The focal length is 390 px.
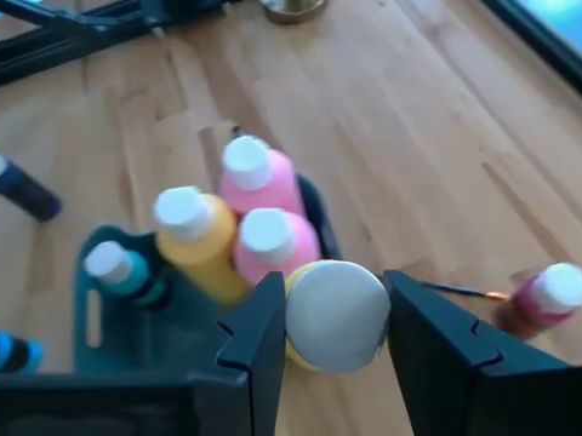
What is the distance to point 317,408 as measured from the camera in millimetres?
313

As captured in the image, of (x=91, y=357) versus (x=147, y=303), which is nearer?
(x=91, y=357)

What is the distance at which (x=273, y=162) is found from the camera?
25.1 centimetres

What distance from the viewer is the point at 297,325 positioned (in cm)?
9.4

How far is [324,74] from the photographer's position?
0.485 meters

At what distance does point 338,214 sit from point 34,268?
0.323 meters

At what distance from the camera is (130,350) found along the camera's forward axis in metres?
0.339

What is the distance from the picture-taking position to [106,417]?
0.117 ft

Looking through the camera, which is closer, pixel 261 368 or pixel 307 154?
pixel 261 368

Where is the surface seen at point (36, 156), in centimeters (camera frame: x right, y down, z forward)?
(-31.6, -7.6, 49.5)

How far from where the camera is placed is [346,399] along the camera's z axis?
313 millimetres

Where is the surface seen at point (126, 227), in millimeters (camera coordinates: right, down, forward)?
(-175, 10, 424)

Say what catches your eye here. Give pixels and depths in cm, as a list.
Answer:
- smooth plastic bottle [330,317]: 9.4 cm

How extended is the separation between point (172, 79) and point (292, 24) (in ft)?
0.589

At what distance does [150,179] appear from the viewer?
45.0 centimetres

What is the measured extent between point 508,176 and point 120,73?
1.657 feet

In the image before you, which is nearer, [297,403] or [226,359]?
[226,359]

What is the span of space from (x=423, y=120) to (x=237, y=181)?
0.275 metres
